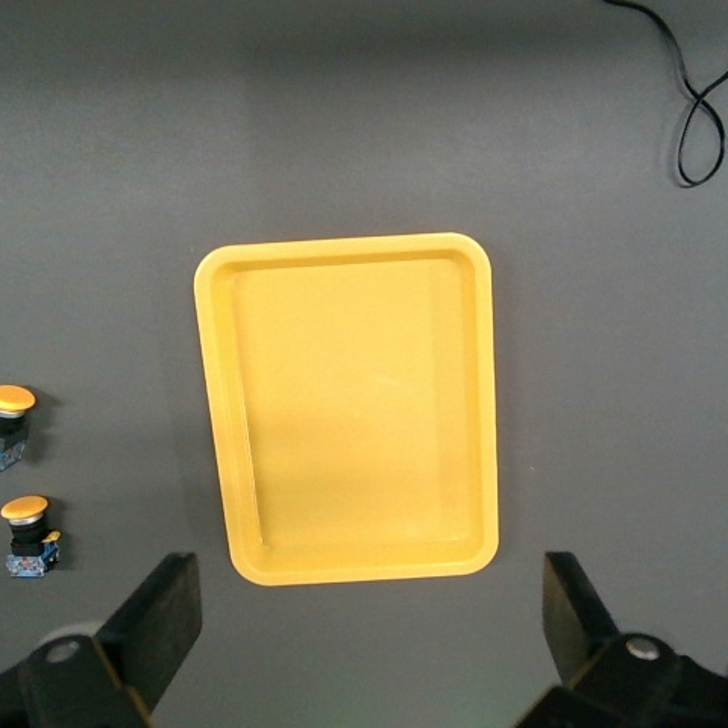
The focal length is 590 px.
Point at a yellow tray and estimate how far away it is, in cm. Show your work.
Location: (351, 410)
Opposite edges: (340, 240), (362, 582)
Apparent size = √((362 - 340)² + (582 - 240)²) = 343 px
Physical size ≈ 33.6 cm
Depth = focal length × physical size / apparent size = 590 × 33.6 / 343 = 57.8 cm
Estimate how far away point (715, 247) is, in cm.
54.7
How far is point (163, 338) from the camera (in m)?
0.57
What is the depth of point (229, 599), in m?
0.62
